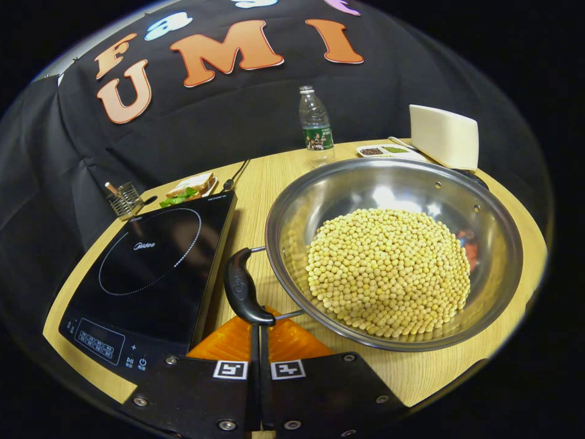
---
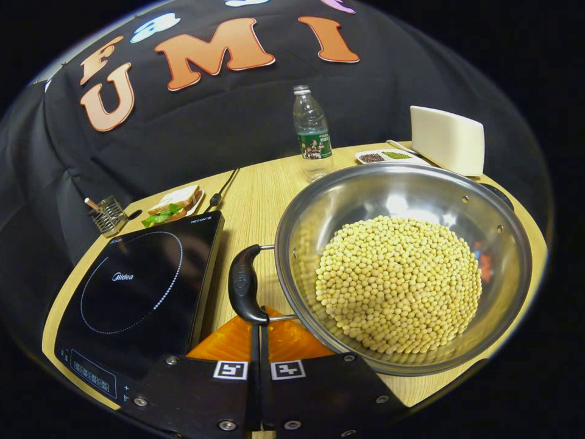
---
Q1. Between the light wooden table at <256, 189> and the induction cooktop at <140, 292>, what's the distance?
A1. 34.4cm.

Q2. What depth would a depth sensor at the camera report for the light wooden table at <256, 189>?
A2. 43.7cm.

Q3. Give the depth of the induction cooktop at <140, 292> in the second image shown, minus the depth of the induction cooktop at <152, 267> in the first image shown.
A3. -3.2cm.

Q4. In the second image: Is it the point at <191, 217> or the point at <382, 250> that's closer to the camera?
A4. The point at <382, 250>.

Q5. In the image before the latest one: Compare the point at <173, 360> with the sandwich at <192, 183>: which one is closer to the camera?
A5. The point at <173, 360>.

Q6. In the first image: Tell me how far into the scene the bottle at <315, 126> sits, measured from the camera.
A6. 35.7cm.

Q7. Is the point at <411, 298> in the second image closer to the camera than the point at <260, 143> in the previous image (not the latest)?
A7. Yes.

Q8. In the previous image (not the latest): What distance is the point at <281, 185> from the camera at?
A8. 42.7cm.

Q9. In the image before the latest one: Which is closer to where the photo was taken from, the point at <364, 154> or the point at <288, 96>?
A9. The point at <364, 154>.

